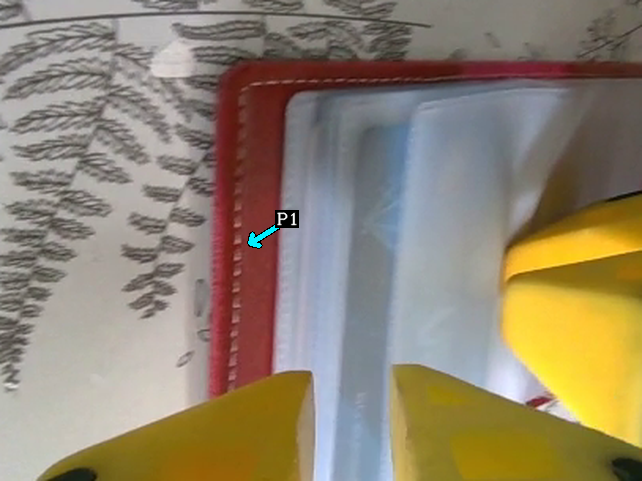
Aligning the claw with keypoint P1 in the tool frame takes 18 millimeters left and 15 millimeters up.
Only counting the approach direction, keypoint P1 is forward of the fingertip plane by 20 millimeters.
